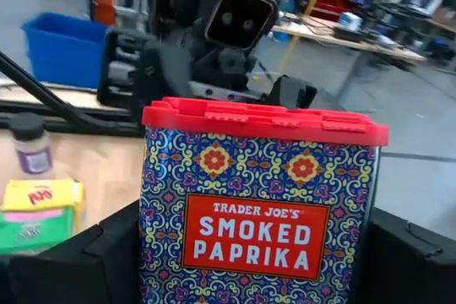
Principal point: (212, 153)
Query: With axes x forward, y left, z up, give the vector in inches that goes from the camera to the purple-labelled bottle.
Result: 15.6, 10.7, 1.7
